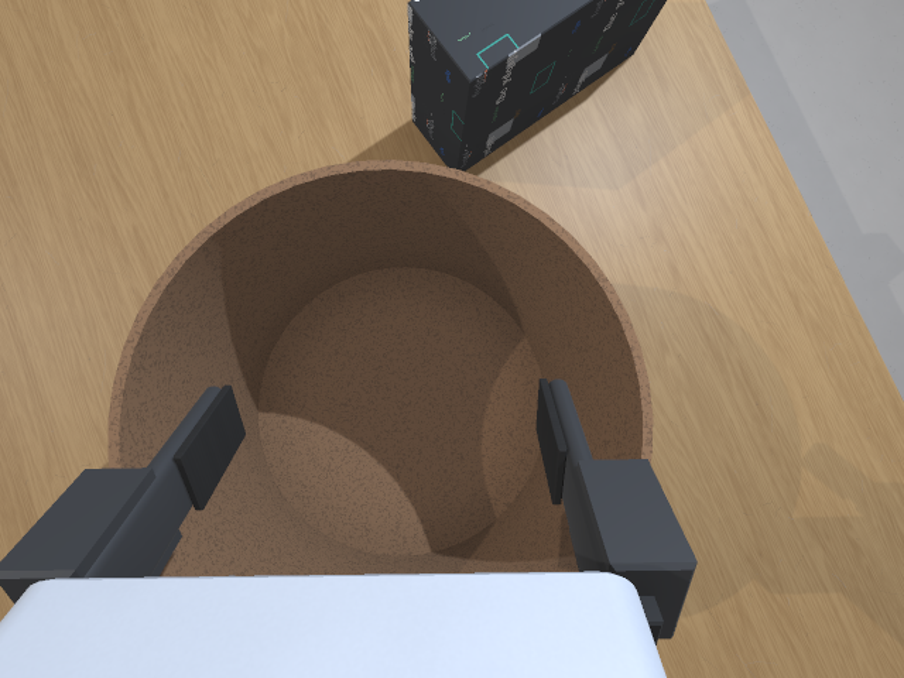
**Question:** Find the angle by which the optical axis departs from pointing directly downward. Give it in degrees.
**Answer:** 7°

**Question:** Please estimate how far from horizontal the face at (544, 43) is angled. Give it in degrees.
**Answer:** 90°

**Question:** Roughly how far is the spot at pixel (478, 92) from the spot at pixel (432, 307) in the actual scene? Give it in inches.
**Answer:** 6 in

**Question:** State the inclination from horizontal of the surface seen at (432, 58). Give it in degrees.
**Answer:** 90°

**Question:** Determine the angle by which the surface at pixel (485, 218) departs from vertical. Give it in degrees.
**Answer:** 0°

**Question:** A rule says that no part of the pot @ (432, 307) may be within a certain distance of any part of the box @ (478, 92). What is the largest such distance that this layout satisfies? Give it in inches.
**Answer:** 3 in

